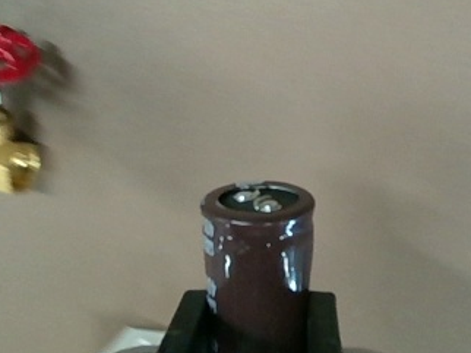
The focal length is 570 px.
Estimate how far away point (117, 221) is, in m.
0.274
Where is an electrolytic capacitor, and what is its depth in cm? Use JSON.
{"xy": [261, 221], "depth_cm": 13.8}
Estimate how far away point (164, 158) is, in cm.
26.3
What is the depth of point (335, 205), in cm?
25.6
